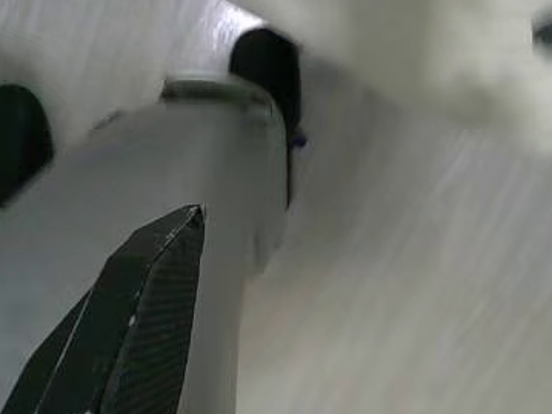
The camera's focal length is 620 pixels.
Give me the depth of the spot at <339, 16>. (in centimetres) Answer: The spot at <339, 16> sits about 21.1cm away.
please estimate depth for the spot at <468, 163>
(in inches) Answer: 26.0in, roughly.
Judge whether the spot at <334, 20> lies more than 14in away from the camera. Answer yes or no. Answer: No
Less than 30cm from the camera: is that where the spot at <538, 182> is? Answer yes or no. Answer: No
